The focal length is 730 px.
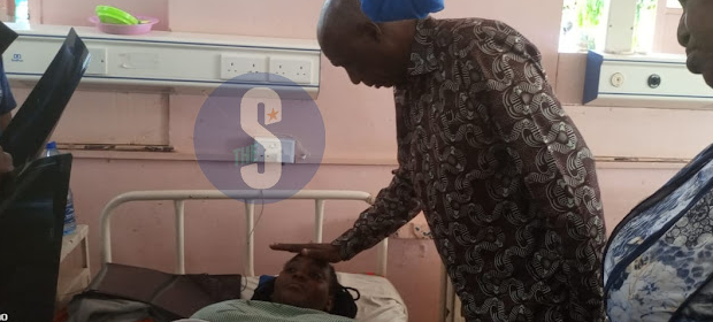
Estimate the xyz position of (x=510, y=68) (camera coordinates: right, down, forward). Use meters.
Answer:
(0.27, -0.16, 1.26)

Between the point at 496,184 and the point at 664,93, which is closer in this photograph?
the point at 496,184

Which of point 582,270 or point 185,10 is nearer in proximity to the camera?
point 582,270

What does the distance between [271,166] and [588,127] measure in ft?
3.56

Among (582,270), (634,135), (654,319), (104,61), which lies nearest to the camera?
(654,319)

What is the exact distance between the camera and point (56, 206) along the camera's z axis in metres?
0.89

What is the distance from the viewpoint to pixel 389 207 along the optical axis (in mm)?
1734

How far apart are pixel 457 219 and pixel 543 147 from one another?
9.4 inches

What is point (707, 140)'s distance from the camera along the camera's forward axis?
2.63m

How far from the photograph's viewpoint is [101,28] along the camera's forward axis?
209 centimetres

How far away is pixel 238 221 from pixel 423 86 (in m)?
1.14

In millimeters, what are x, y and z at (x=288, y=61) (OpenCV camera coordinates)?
(-204, -297, 2178)

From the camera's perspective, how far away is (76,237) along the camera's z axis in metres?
1.95

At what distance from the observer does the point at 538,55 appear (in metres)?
1.31

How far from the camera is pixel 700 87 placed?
2.46 m

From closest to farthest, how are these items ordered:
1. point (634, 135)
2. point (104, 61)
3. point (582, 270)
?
1. point (582, 270)
2. point (104, 61)
3. point (634, 135)

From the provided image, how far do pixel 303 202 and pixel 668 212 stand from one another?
1703mm

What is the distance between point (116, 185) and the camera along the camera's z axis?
2.31m

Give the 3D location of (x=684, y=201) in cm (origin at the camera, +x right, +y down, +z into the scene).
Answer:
(35, 4, 77)

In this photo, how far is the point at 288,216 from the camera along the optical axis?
2.41 meters

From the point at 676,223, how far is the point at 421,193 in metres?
0.77

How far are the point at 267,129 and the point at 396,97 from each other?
86 centimetres

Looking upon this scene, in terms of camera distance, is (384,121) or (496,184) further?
(384,121)
